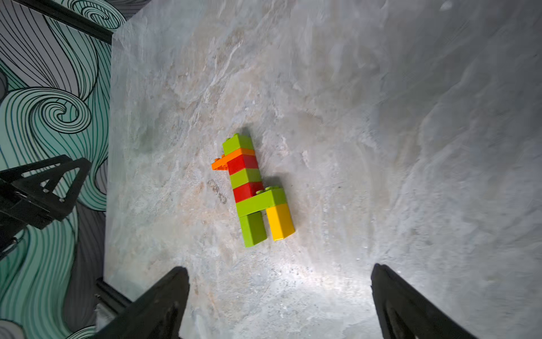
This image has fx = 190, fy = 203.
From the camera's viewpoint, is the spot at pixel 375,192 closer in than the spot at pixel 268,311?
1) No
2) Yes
2) Yes

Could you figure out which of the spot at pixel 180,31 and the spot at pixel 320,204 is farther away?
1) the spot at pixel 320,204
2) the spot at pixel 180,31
2) the spot at pixel 180,31

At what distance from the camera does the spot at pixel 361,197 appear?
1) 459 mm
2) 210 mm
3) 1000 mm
2) 210 mm

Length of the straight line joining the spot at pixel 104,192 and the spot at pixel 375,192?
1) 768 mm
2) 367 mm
1) 768 mm

